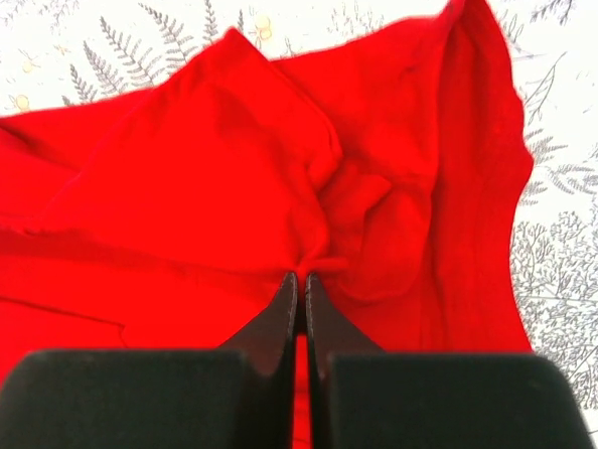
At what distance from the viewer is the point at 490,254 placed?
19.4 cm

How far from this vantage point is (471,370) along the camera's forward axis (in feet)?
0.11

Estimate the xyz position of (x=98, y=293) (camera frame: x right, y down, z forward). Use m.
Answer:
(-0.133, 0.046, 0.262)

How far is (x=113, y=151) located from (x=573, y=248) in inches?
9.65

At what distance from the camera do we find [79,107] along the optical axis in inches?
10.08

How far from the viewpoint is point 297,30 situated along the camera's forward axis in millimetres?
218

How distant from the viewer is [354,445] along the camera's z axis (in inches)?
1.15

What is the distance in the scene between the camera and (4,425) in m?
0.03

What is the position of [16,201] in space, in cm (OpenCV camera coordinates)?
(-18.0, -1.4, 25.3)

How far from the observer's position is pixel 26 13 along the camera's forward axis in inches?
10.52

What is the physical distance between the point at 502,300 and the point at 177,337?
18.9 centimetres

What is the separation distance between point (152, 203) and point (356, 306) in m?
0.12

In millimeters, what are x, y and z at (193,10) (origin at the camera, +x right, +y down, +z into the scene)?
(-62, -125, 234)

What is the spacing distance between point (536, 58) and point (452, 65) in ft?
0.13

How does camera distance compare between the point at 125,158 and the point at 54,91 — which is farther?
the point at 54,91

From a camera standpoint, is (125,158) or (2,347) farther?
(2,347)

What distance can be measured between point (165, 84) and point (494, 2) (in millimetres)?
171

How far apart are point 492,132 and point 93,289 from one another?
0.26 m

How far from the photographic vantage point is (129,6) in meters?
0.24

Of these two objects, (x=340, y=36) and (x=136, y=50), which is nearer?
(x=340, y=36)

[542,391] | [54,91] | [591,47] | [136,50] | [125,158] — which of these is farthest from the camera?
[54,91]

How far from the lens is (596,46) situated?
179 millimetres

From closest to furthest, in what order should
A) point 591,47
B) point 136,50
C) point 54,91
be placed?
point 591,47
point 136,50
point 54,91
